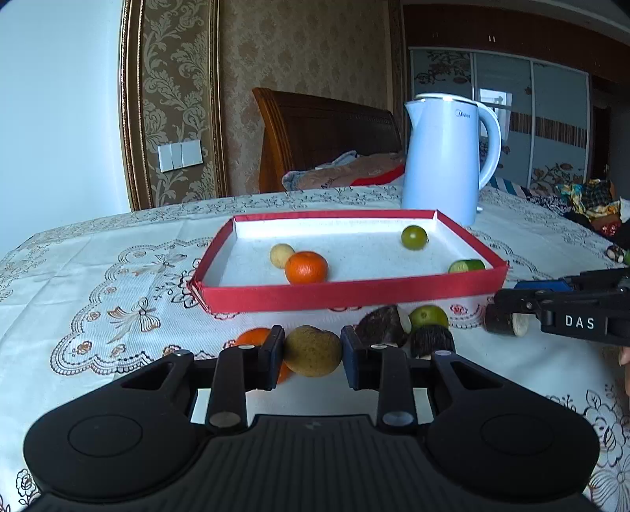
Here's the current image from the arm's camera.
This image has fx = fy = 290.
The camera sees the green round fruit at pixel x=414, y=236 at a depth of 0.367 meters.
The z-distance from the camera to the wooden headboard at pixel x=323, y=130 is 1.534 meters.
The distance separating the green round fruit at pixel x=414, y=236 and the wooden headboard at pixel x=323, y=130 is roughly 1.363 meters.
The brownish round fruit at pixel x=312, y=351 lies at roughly 0.135 meters from the camera.
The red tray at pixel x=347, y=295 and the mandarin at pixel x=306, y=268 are 0.051 meters apart.
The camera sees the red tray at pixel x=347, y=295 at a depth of 0.263 meters.
